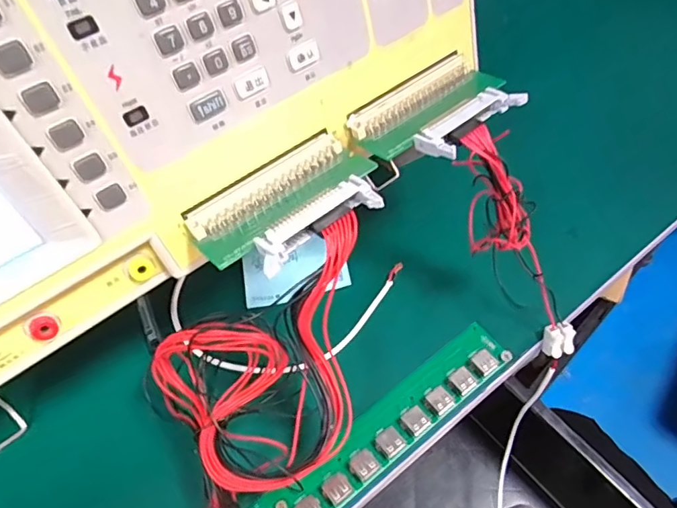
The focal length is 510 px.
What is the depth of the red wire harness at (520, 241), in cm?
32.2
